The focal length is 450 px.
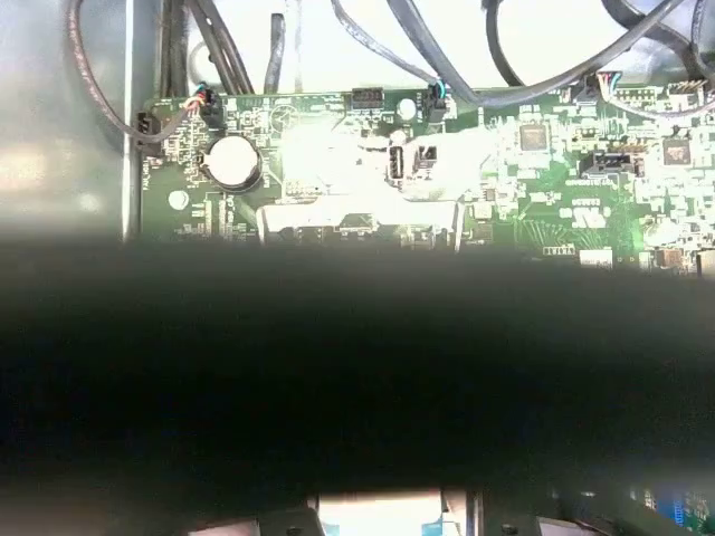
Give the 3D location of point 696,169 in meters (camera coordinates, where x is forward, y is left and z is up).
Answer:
(0.178, -0.139, 0.042)

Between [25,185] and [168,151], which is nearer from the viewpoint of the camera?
[25,185]

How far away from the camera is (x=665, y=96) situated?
0.181 metres

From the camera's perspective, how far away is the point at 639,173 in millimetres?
179

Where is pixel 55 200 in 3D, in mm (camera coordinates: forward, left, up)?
(134, 92, 22)

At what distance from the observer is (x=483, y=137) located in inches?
7.13

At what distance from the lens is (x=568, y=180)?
179mm

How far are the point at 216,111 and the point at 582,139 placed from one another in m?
0.149

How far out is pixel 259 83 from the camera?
0.655 feet

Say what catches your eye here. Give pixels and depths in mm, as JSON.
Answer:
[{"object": "coin battery", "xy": [232, 162], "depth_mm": 177}]

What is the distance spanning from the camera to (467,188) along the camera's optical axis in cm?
18.0

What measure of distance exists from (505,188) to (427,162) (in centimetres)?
3.4

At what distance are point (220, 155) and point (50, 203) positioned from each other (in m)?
0.064

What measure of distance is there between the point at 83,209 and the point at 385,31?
146 mm

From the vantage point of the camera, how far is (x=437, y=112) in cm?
17.2

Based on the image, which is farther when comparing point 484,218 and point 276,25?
point 276,25

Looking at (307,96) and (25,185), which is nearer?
(25,185)

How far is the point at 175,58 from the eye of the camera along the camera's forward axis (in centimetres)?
20.1
